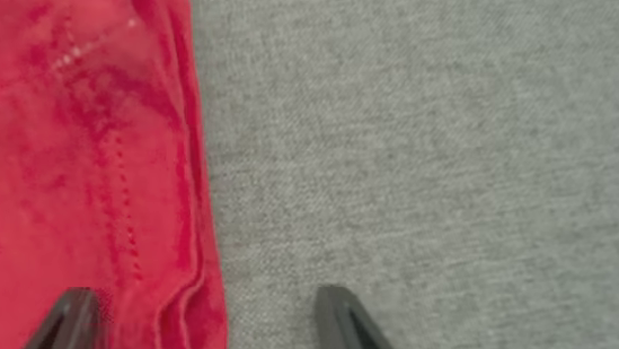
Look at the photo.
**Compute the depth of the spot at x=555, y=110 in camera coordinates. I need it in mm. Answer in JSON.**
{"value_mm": 129}

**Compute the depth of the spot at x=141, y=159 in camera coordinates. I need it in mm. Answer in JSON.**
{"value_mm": 107}

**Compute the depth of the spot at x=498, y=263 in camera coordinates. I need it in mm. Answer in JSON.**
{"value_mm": 109}

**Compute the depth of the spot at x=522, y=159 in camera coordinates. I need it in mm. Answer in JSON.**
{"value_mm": 121}

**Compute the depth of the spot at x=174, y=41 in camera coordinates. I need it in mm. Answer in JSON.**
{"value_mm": 122}

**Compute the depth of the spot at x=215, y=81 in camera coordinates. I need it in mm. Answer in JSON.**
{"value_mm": 125}

